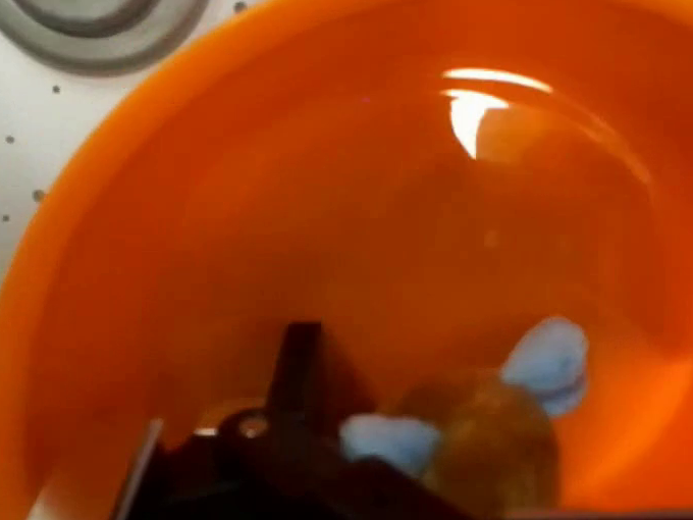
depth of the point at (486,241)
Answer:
about 16.5 centimetres
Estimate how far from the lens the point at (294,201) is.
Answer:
about 16.3 centimetres
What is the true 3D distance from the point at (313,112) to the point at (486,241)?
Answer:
about 4.7 centimetres
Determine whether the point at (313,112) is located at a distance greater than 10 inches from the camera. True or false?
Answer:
false
